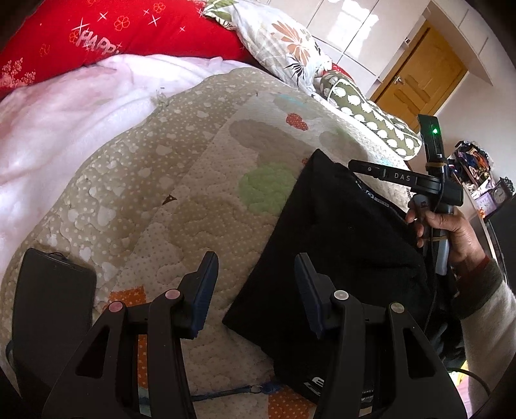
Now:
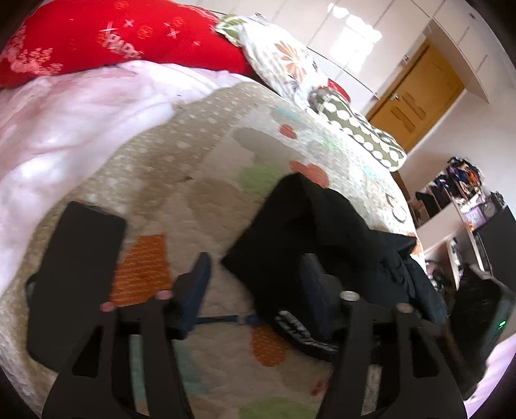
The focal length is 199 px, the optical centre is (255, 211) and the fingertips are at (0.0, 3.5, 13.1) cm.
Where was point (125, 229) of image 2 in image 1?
[94, 283]
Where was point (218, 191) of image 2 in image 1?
[211, 214]
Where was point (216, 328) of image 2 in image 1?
[224, 401]
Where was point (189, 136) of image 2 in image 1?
[171, 138]
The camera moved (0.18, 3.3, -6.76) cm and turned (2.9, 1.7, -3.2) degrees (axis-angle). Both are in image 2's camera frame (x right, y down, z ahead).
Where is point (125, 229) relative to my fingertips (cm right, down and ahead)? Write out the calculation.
Same point in image 1: (94, 283)
Lens distortion: too large to triangulate
Depth by eye ~ 16.2 cm
Right of the camera ~ -12.5 cm
Down from the camera ~ 1.8 cm
From the fingertips = (right, down, depth) - fingertips = (-12.5, 1.8, 16.2) - (0.0, 3.5, 13.1) = (-12.5, -1.7, 3.1) cm
Between the fingers? no
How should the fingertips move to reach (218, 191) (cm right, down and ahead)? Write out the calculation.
Same point in image 1: (211, 214)
Lens distortion: small
Without the rotation = (211, 214) rotated by (-2.9, -1.7, 3.2) degrees = (204, 221)
Shift in y = 221 - 191 = 30 px
Pixels from centre = 221 - 211 = 10 px
Depth = (focal length * move down - pixels from centre * move ahead) / shift = (199 * 3.3 - 10 * (-6.76)) / 30 = (656.7 - (-67.6)) / 30 = 724.3 / 30 = 24.1 cm
Right of the camera = (x - centre x) * depth / focal length = (218 - 255) * 24.1 / 199 = -4.5 cm
Down from the camera = (y - centre y) * depth / focal length = (191 - 211) * 24.1 / 199 = -2.4 cm
From the fingertips = (right, down, depth) - fingertips = (-4.5, -2.4, 24.1) - (0.0, 3.5, 13.1) = (-4.5, -5.9, 11.0) cm
Between the fingers? no
